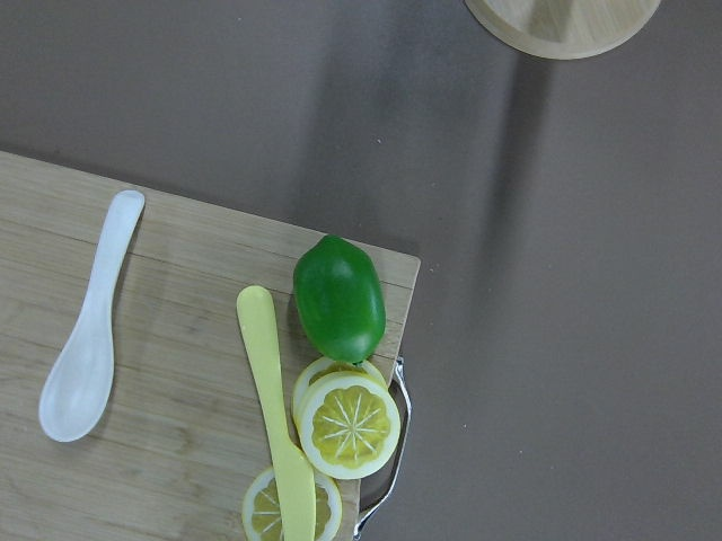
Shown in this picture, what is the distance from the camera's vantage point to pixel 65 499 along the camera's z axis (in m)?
0.31

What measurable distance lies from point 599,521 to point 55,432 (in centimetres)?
33.8

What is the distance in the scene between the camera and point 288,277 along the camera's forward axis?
1.053ft

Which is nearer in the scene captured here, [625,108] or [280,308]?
[280,308]

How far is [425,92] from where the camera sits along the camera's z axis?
1.140 feet

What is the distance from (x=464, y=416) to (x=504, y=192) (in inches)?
5.85

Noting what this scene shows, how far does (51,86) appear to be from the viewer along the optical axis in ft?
1.12

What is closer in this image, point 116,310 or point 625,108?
point 116,310

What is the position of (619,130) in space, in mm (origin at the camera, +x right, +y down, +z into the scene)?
(173, -93, 350)

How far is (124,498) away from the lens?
1.023 ft

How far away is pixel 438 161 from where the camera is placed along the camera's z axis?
0.34 metres

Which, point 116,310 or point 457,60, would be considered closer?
point 116,310

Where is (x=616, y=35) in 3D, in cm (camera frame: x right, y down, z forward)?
(16.9, -15.5, 34.6)

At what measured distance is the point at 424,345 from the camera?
33.7 cm

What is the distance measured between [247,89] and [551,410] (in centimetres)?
28.8

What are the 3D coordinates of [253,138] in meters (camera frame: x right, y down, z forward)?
(-0.072, -0.086, 0.342)

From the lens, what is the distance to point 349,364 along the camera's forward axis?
1.013 feet

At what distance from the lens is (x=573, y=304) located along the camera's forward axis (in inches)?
13.43

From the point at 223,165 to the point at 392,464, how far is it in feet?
0.73

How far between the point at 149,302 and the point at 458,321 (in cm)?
19.4
